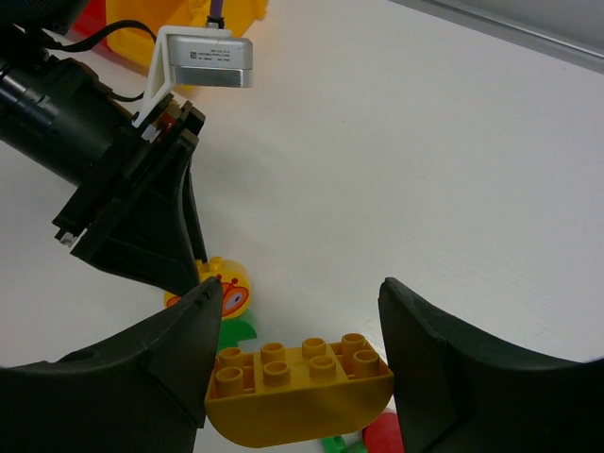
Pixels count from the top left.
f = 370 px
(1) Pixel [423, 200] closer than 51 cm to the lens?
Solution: yep
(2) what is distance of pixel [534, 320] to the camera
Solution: 32.4 cm
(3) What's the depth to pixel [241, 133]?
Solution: 40.6 cm
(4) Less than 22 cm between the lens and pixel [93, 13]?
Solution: nope
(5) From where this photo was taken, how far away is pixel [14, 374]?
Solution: 4.1 cm
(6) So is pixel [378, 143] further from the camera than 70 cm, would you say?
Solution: nope
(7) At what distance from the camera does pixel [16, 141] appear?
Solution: 19.3 cm
